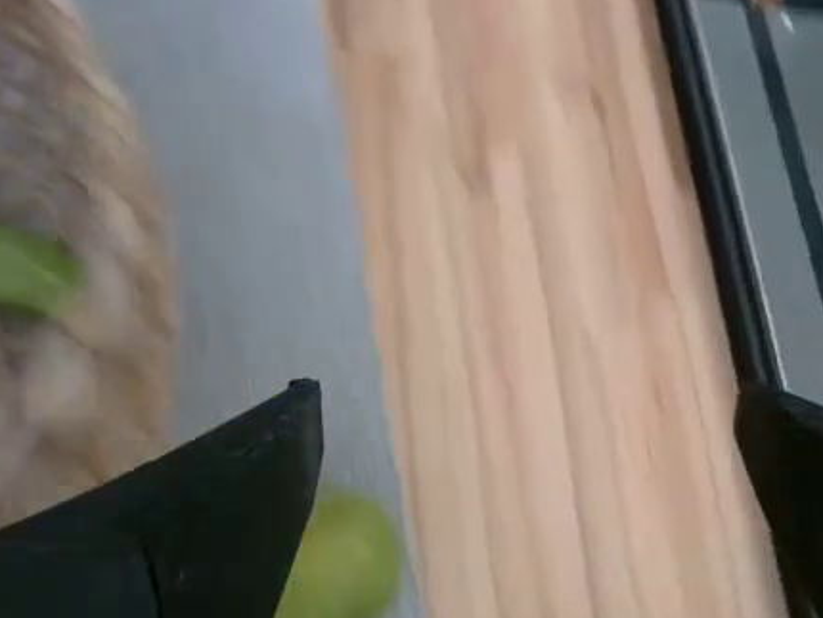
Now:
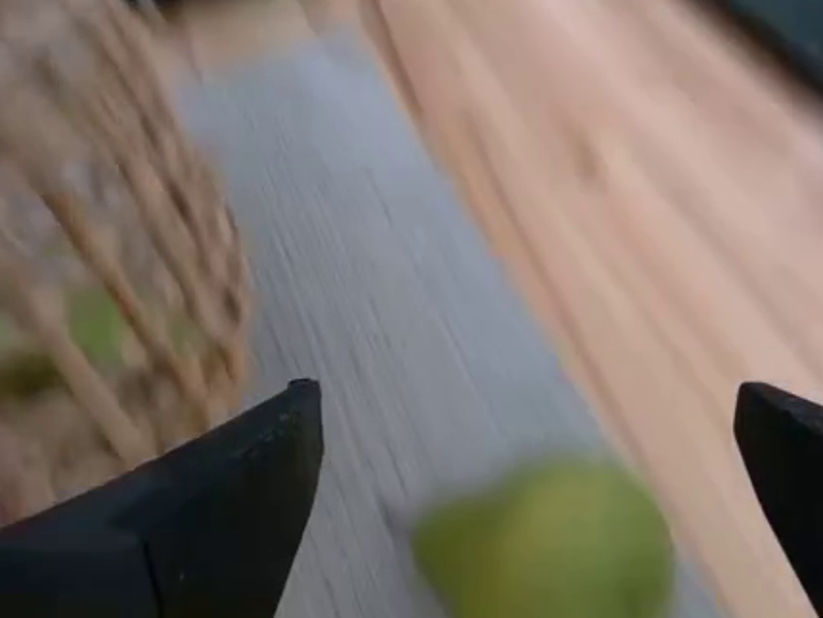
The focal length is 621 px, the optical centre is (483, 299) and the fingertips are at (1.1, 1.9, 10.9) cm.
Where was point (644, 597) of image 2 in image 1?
[365, 614]
